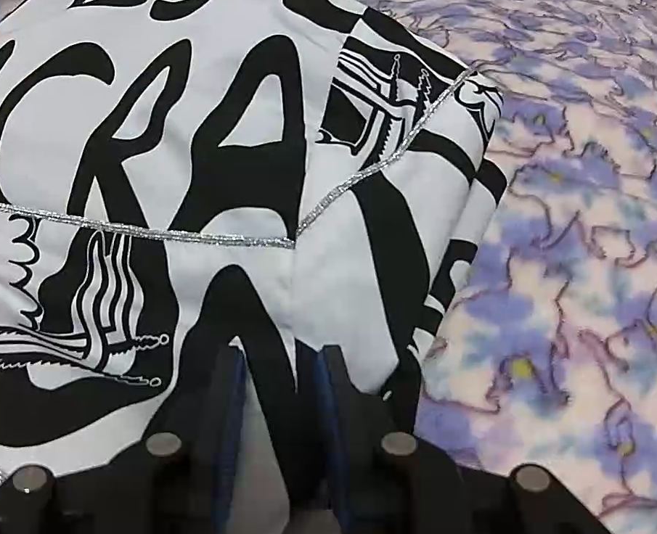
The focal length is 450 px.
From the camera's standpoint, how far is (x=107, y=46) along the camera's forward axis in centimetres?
16.1

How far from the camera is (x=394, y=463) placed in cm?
7.4

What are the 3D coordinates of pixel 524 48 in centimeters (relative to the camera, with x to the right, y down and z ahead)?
(21.1, -22.2, 39.1)

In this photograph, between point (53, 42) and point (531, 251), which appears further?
point (531, 251)

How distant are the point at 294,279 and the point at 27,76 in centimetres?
15.9

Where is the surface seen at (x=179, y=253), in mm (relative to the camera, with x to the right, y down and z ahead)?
(-48, -4, 138)

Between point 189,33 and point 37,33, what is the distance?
92 millimetres

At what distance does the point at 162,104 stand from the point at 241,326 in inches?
3.54

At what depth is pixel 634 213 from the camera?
0.814 ft

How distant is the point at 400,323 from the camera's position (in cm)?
13.2

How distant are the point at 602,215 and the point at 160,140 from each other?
0.263 m

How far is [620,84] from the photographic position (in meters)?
0.341

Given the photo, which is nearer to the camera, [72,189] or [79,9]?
[72,189]

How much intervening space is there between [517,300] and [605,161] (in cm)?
14.7

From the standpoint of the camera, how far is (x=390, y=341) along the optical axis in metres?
0.130

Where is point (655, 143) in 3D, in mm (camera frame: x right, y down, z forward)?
(276, -96, 285)

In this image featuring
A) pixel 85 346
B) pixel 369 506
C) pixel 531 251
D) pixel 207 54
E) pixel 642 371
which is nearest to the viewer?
pixel 369 506

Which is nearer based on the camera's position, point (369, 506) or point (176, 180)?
point (369, 506)

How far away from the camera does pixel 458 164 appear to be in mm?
154

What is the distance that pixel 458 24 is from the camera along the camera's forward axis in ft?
1.432

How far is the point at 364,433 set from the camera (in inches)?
3.33

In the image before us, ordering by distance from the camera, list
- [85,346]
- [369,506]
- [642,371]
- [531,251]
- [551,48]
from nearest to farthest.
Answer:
[369,506], [85,346], [642,371], [531,251], [551,48]

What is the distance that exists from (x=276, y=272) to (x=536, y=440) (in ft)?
0.493
